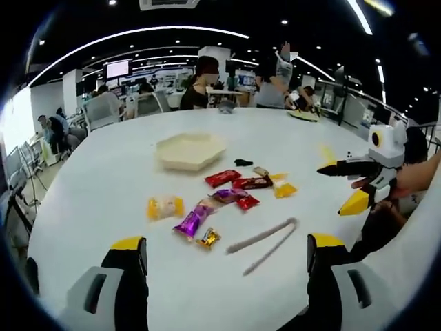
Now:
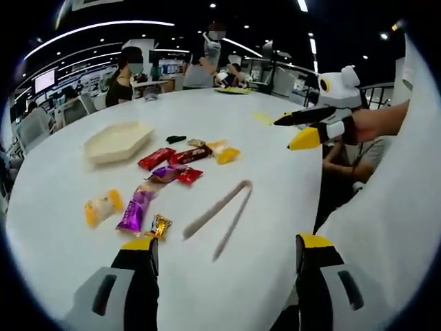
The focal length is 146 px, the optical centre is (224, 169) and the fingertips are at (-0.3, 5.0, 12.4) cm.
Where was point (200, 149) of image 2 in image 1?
[263, 179]
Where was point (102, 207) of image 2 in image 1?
[164, 208]
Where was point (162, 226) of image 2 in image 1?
[212, 238]
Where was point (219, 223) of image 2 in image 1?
[259, 248]
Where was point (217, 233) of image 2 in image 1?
[254, 256]
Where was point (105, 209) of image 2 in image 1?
[166, 211]
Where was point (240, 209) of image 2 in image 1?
[280, 242]
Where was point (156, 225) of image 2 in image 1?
[207, 236]
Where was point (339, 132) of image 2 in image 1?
[384, 196]
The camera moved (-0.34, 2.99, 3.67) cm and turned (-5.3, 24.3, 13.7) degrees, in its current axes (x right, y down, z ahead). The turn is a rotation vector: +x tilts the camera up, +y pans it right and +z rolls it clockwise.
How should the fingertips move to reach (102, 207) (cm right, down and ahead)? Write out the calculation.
In image 1: (164, 208)
Lens distortion: too large to triangulate
Depth by eye ≈ 15.3 cm
Right of the camera ≈ -17.9 cm
Down from the camera ≈ 5.5 cm
From the fingertips = (right, down, depth) - fingertips = (-17.9, 5.5, 15.3) - (-0.3, 5.0, 12.4) = (-17.6, 0.5, 2.9) cm
Between the fingers? no
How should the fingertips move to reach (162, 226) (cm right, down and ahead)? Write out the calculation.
In image 1: (212, 238)
Lens distortion: noticeable, but triangulation still works here
Without the rotation = (212, 238) rotated by (5.3, -24.3, -13.7) degrees = (163, 237)
Disparity in y = 237 - 226 = 11 px
Pixels from centre = 237 - 169 = 68 px
Depth = (focal length * move down - pixels from centre * move ahead) / disparity = (146 * 2.99 - 68 * 3.67) / 11 = (436.54 - 249.56) / 11 = 186.98 / 11 = 17.0 cm
Right of the camera ≈ -8.2 cm
Down from the camera ≈ 7.5 cm
From the fingertips = (right, down, depth) - fingertips = (-8.2, 7.5, 17.0) - (-0.3, 5.0, 12.4) = (-7.9, 2.5, 4.6) cm
Between the fingers? no
